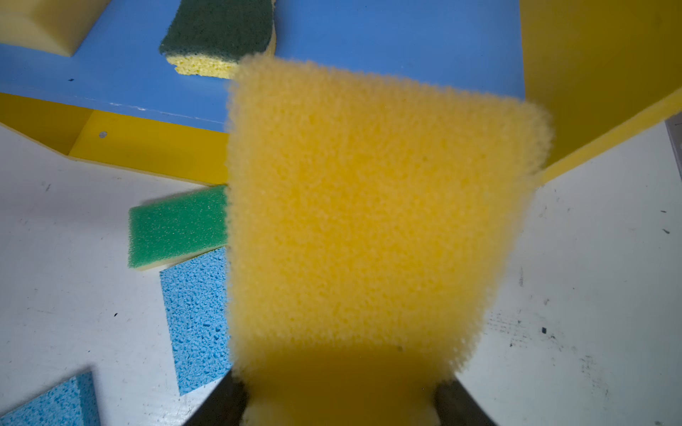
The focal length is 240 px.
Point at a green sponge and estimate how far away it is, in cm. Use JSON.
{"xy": [178, 228], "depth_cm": 27.4}
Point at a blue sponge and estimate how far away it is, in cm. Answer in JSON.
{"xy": [193, 283], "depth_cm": 26.2}
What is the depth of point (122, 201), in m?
0.304
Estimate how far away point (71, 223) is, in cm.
29.6
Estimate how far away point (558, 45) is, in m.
0.155
